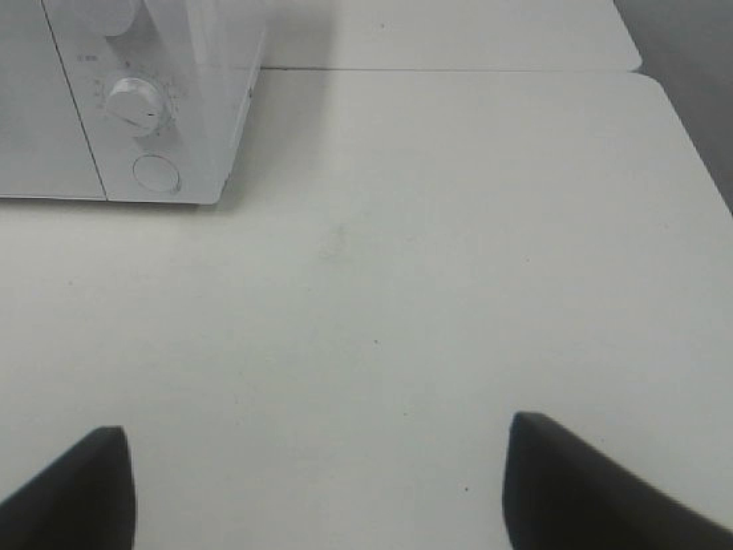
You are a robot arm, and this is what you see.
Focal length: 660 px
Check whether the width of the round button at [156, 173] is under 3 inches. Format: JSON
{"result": true}
